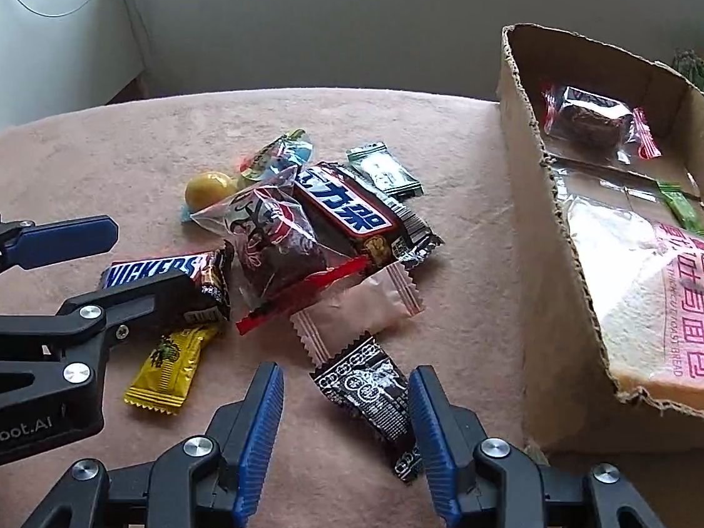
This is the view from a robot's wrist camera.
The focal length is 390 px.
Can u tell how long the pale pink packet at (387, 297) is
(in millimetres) Around 49 millimetres.
